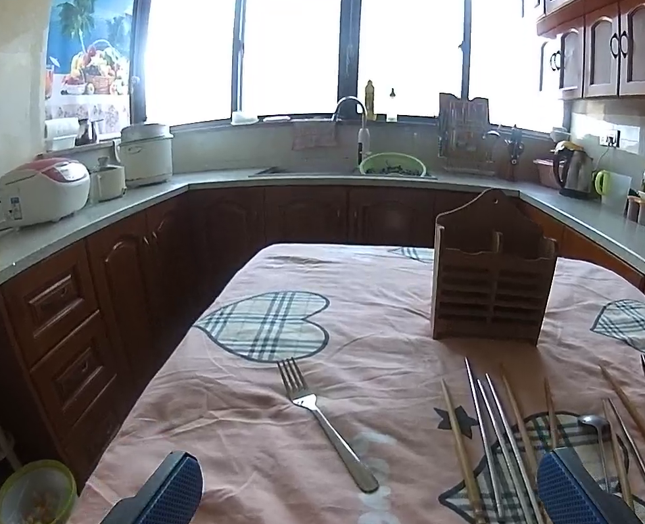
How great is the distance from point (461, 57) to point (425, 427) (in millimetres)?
2817

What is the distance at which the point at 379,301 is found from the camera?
0.67 metres

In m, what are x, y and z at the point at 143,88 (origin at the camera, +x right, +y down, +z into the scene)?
(-1.350, -1.341, 2.649)

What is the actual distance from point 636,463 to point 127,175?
89.05 inches

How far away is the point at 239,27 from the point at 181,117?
780mm

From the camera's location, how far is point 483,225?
1.834ft

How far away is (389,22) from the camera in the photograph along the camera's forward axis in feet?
8.26

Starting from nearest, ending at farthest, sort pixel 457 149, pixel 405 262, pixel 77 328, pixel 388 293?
pixel 388 293 → pixel 405 262 → pixel 77 328 → pixel 457 149

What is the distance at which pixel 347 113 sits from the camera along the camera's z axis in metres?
2.54

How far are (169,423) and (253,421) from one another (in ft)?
0.31

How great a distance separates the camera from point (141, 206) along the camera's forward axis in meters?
1.53

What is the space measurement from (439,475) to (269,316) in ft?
1.23

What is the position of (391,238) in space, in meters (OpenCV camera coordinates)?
(0.320, -0.114, 1.899)

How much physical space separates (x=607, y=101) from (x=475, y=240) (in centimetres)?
175.2

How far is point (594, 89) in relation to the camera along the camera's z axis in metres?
1.50

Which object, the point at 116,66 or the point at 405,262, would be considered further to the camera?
the point at 116,66

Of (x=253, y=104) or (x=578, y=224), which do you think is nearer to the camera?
(x=578, y=224)

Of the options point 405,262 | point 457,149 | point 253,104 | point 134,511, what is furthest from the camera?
point 253,104

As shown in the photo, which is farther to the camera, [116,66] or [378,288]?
[116,66]

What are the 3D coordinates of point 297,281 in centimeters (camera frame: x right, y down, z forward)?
(-4.7, 3.5, 76.7)

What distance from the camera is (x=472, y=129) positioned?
236.0cm

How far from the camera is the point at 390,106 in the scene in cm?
268.4

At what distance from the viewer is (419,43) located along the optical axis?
2.54m
